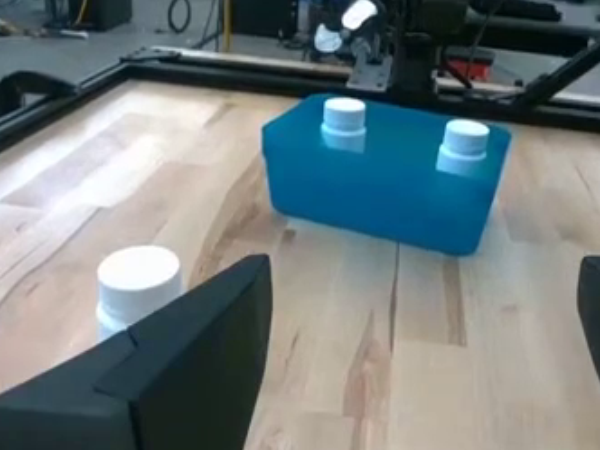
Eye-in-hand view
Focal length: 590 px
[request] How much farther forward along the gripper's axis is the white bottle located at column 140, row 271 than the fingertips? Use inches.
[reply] 6.1 inches
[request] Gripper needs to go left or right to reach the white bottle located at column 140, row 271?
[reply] left
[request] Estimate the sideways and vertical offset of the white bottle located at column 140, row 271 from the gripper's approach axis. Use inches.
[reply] left 5.0 inches and down 3.3 inches
